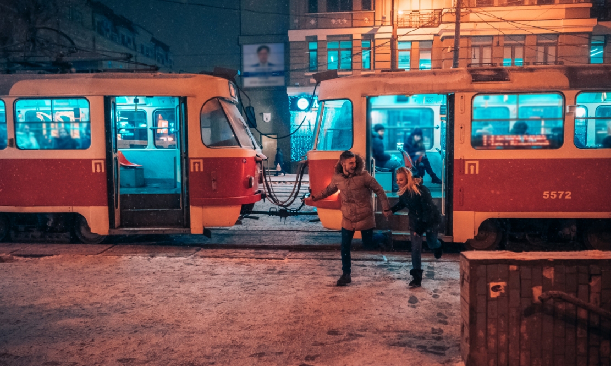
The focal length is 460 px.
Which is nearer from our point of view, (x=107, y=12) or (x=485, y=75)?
(x=485, y=75)

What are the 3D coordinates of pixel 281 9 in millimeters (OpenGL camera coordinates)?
(-1594, 11711, -30734)

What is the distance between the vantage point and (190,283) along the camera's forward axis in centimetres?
637

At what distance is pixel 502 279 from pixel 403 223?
454 centimetres

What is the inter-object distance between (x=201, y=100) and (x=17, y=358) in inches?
209

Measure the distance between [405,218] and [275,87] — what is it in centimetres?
2440

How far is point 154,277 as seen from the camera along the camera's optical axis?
262 inches

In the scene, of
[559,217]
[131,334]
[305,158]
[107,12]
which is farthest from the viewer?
[107,12]

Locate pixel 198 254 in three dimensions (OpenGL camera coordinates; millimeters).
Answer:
(-1894, -1263, -8055)

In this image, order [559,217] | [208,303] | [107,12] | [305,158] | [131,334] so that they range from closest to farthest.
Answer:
[131,334] → [208,303] → [559,217] → [305,158] → [107,12]

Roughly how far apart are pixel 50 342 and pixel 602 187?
7836mm

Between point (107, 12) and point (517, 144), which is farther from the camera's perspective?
point (107, 12)

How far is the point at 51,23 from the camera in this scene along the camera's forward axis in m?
26.1

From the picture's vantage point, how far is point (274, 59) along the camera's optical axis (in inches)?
1213

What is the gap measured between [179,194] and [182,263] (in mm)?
2077

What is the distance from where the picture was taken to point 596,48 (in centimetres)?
2625

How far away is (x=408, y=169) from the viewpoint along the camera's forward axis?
5.96m

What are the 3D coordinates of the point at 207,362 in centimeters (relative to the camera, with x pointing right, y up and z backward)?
(-85, -157, -398)

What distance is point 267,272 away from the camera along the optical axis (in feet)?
22.4

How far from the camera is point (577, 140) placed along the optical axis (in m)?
7.26

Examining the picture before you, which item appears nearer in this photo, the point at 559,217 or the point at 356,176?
the point at 356,176

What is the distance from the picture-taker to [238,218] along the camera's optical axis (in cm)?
888

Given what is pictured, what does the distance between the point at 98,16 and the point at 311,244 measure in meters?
30.6
